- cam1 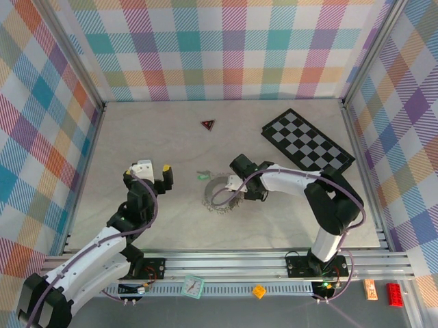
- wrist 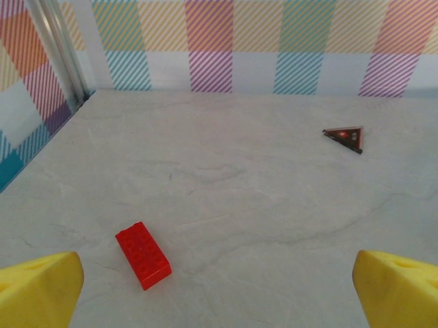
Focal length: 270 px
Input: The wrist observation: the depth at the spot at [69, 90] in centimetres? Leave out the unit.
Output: 57.7
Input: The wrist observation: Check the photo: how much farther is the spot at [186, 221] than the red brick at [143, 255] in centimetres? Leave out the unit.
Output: 5.5
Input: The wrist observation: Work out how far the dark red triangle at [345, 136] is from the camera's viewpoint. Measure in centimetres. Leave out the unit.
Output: 42.5
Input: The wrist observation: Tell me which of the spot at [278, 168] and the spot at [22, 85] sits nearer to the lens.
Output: spot at [278, 168]
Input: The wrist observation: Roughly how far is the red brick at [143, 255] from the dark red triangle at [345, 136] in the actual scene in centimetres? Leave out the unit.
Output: 34.8
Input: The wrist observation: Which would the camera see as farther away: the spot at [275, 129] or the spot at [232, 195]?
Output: spot at [275, 129]
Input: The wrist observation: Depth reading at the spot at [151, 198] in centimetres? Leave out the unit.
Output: 34.6
